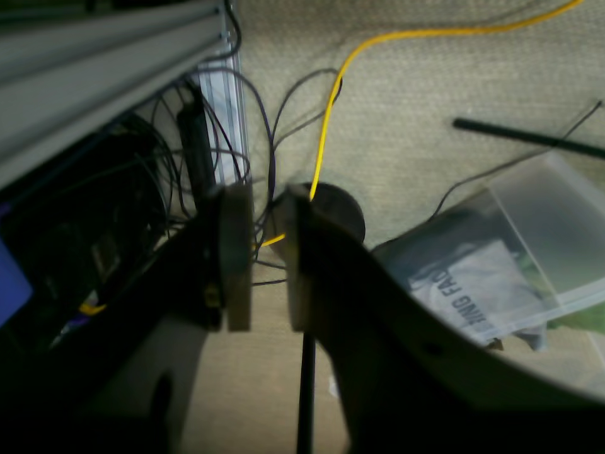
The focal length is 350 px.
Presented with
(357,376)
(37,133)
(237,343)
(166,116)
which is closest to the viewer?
(357,376)

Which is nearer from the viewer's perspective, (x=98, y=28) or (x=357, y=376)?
(x=357, y=376)

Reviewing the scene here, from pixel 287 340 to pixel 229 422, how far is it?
0.564m

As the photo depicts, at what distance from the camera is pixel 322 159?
66.5 cm

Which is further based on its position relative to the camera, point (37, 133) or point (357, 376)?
point (37, 133)

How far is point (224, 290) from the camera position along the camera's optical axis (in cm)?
9.4

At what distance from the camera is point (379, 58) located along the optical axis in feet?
1.847

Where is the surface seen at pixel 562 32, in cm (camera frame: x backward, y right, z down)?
(-53.4, 37.1, -28.0)

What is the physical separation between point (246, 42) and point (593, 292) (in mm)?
585

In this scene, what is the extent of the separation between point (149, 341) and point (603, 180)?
821 millimetres

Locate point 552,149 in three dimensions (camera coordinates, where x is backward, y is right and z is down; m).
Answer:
(-0.631, 0.419, -0.132)

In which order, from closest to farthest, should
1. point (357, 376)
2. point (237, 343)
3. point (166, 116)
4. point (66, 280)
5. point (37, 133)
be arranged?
point (357, 376)
point (37, 133)
point (66, 280)
point (166, 116)
point (237, 343)

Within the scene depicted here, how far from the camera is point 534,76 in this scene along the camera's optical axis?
1.871 ft

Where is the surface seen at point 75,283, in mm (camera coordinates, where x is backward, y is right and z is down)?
(-486, -342, 85)

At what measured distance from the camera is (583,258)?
47.7cm

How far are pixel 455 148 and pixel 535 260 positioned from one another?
0.228m

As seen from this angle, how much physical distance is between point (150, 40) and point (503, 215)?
0.591m

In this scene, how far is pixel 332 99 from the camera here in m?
0.598

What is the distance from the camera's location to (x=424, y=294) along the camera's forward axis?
68.3 cm

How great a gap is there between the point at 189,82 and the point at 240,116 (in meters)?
0.103

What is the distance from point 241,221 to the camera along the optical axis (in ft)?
0.308

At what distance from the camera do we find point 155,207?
2.317 feet
